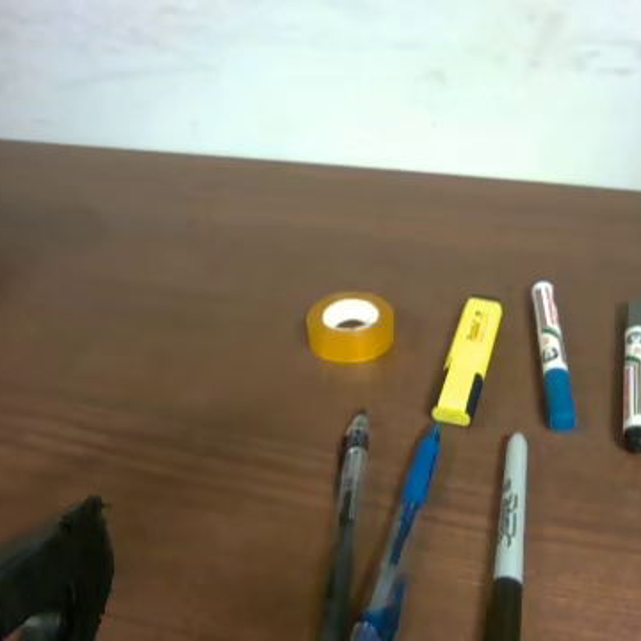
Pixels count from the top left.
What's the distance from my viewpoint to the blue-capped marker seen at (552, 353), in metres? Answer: Roughly 0.354 m.
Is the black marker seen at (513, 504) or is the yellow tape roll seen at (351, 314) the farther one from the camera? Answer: That's the yellow tape roll.
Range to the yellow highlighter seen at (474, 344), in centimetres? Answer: Estimated at 36.2 cm.
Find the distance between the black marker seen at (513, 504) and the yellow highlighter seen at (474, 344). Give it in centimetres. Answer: About 11.4 cm, straight-line.
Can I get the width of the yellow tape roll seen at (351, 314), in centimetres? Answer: I'd put it at 5.3 cm.
